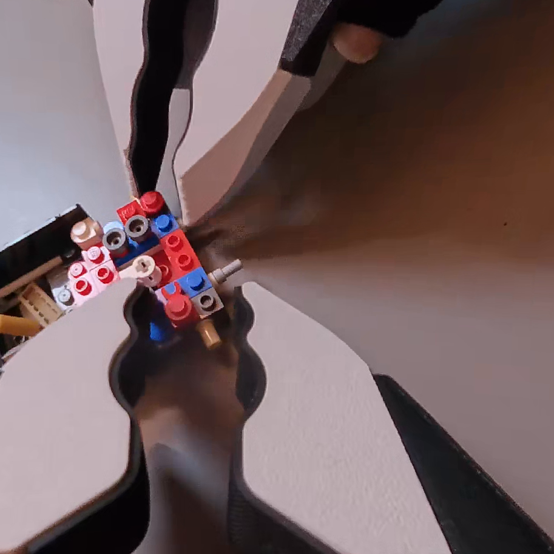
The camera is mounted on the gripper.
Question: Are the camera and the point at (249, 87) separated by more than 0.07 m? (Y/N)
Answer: Y

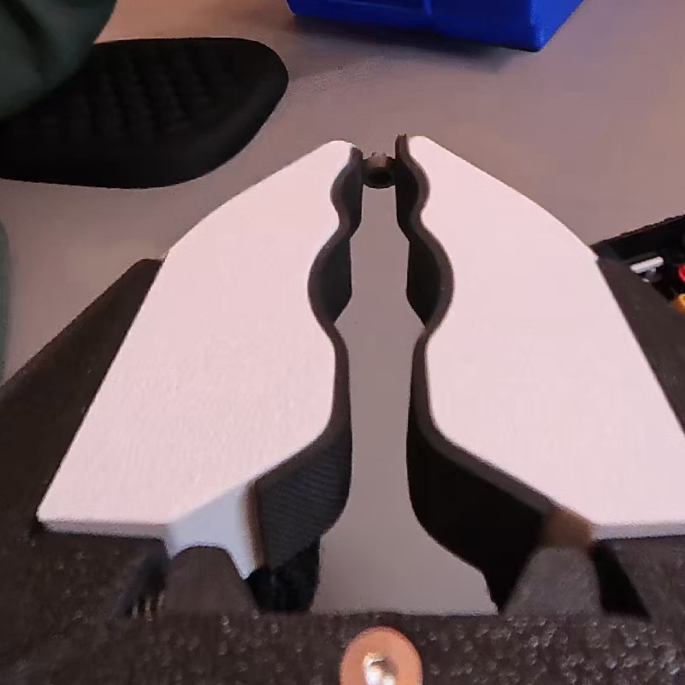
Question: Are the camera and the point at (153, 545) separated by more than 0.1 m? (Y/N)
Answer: N

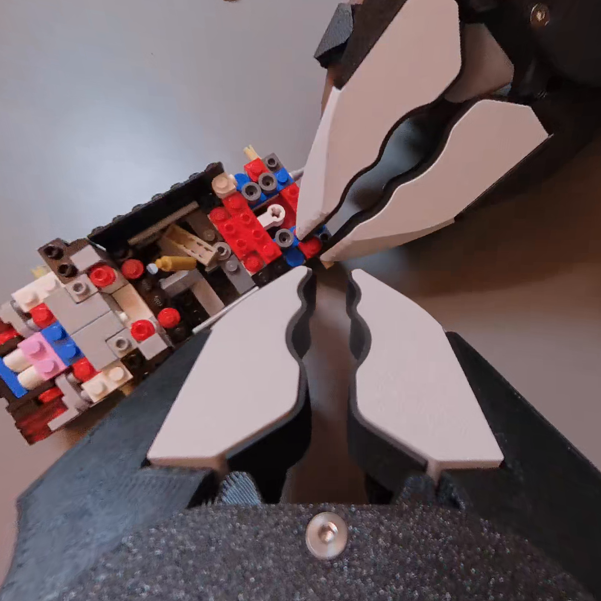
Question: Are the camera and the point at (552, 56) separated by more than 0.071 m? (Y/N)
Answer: Y

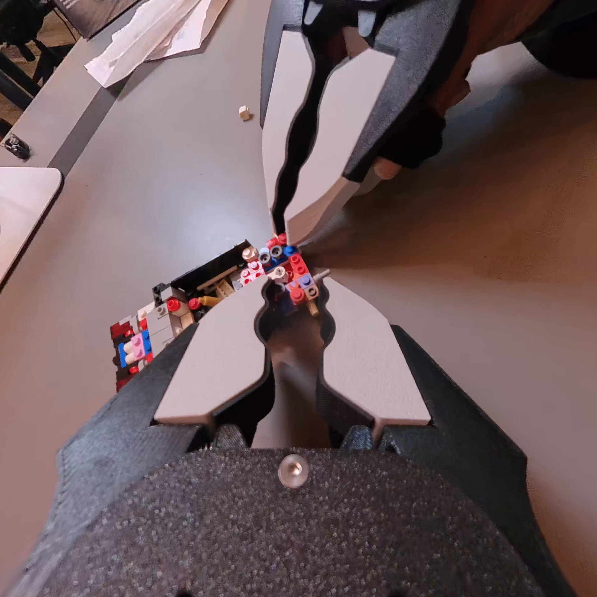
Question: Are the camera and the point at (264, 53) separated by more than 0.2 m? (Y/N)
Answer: N

